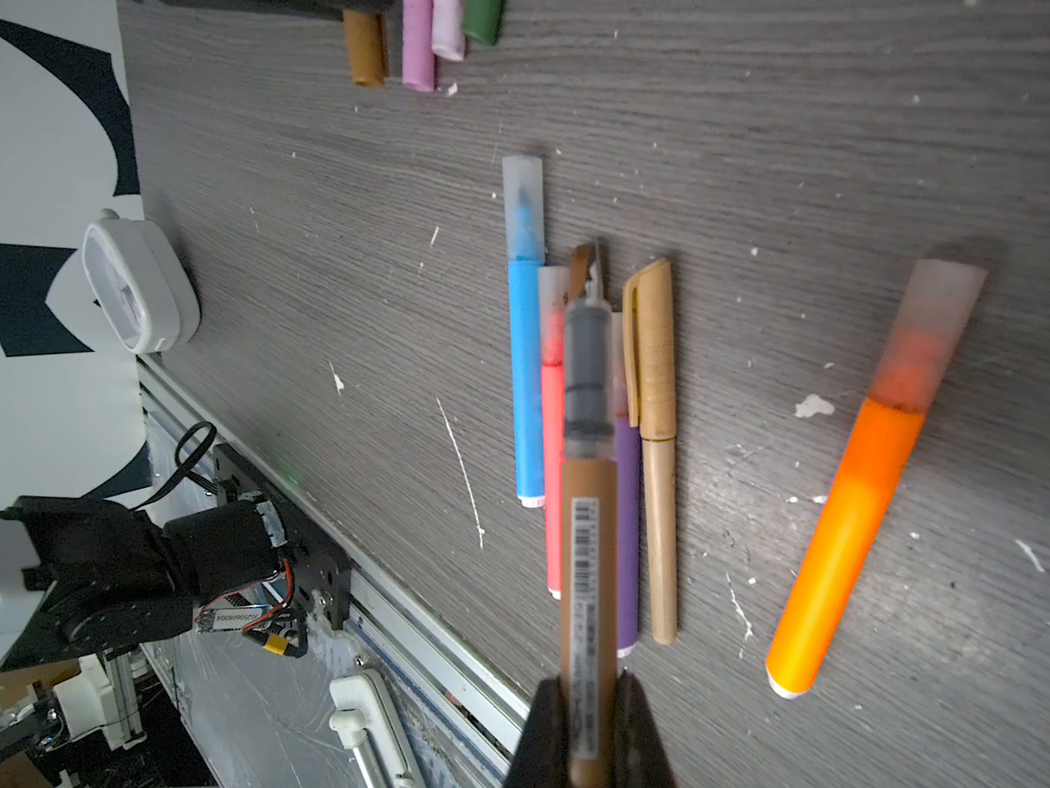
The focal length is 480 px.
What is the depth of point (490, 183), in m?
0.205
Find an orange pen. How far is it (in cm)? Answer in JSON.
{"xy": [946, 285], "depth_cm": 11.5}
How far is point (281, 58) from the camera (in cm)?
27.2
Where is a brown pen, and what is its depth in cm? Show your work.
Position in the image: (649, 293)
Opposite edges: (646, 266), (657, 641)
Size in pixels = sqrt((657 - 646)^2 + (641 - 266)^2) = 375 px
True size: about 13.4 cm
Depth = focal length * true size / size in pixels = 480 * 13.4 / 375 = 17.2 cm
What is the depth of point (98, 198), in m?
0.465
